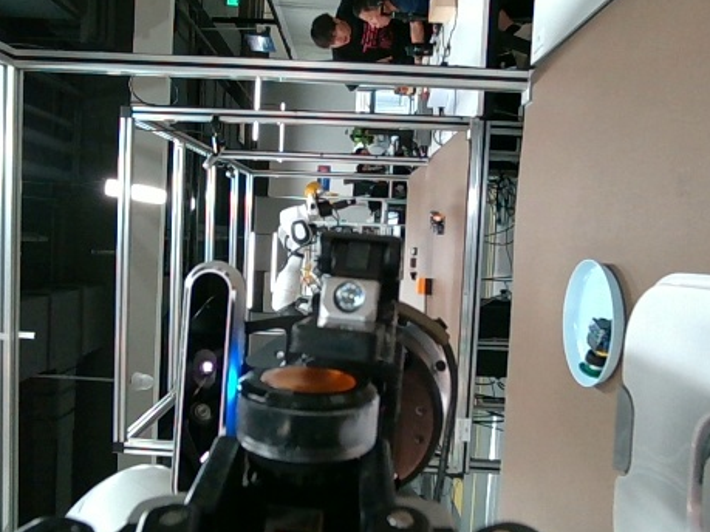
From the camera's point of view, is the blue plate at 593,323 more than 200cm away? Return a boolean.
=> false
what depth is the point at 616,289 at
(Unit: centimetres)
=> 79.4cm
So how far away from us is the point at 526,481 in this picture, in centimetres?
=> 119.5cm
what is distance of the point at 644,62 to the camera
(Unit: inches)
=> 30.0in
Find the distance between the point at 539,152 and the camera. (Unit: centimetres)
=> 120.5cm
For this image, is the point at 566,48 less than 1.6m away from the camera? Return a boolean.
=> true
